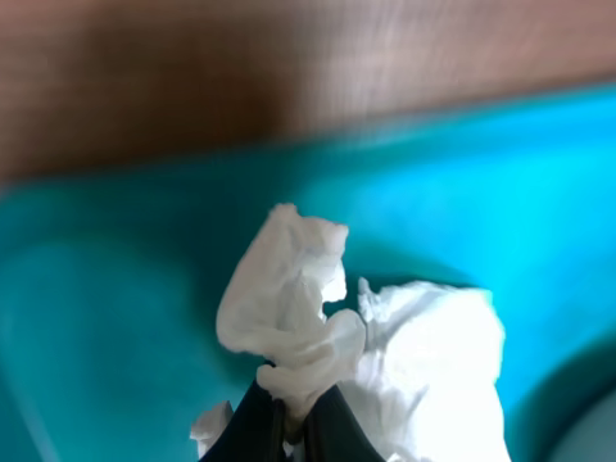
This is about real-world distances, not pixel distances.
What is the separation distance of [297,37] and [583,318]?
0.102 metres

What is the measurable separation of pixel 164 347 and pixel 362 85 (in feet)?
0.265

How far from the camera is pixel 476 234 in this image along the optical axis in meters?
0.101

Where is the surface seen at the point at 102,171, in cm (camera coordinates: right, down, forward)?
(-4.8, -1.4, 9.5)

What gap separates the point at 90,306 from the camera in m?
0.101

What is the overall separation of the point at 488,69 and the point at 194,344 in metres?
0.096

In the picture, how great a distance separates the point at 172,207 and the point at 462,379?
0.274ft

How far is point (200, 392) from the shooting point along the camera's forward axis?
11.3 centimetres

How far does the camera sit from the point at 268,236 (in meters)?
0.090

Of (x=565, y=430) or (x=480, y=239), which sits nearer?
(x=480, y=239)

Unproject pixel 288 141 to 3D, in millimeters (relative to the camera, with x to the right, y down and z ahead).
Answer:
(-5, -20, 95)

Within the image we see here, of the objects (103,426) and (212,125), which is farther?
(103,426)

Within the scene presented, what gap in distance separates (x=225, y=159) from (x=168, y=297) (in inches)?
1.46

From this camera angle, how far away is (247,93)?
91mm

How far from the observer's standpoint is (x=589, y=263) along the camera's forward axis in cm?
10.7

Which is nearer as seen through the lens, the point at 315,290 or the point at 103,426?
the point at 315,290

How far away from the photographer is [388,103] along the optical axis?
0.094 metres

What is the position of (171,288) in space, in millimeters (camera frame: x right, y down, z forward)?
(-34, 14, 102)

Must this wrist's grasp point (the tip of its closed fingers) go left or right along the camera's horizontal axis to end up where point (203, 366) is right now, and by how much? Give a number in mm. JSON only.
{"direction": "left", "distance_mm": 24}

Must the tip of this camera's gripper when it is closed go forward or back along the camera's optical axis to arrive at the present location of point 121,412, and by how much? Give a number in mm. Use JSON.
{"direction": "forward", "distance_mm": 18}

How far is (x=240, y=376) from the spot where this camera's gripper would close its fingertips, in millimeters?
23

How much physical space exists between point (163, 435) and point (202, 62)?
0.331 feet

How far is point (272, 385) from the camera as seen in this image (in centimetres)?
7.7

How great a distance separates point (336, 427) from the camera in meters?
0.063

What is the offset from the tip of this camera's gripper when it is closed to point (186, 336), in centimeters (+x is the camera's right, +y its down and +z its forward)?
(-2.7, -0.7, 1.1)
